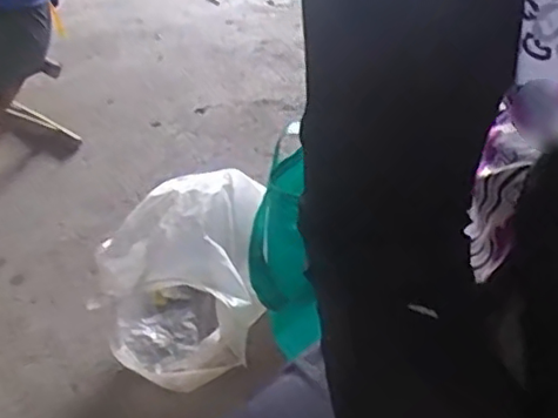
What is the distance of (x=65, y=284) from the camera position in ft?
3.848

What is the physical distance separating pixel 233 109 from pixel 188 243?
764mm

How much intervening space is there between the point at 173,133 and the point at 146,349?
71.9 centimetres

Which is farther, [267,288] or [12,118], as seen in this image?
[12,118]

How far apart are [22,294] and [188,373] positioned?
42.4cm

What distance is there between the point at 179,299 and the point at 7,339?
246mm

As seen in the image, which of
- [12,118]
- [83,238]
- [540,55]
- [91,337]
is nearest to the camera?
[540,55]

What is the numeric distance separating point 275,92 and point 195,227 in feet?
2.447

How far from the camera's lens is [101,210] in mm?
1352

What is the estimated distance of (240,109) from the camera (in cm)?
162.4

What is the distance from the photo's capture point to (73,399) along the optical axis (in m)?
0.920

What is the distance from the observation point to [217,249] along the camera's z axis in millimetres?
909

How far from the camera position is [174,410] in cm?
90.1

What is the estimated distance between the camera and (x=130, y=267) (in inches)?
38.57

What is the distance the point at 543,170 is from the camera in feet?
0.969

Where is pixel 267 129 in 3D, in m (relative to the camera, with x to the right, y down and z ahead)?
(-0.025, -0.166, 1.500)

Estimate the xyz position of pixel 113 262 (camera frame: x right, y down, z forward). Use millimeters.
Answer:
(-227, 73, 985)

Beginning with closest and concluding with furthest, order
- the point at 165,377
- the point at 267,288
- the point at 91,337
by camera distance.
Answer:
1. the point at 267,288
2. the point at 165,377
3. the point at 91,337

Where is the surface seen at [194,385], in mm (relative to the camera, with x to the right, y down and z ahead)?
(-105, 218, 889)

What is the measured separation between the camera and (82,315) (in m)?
1.065

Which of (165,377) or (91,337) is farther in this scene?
(91,337)

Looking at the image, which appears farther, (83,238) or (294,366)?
(83,238)

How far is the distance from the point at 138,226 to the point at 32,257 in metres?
0.364
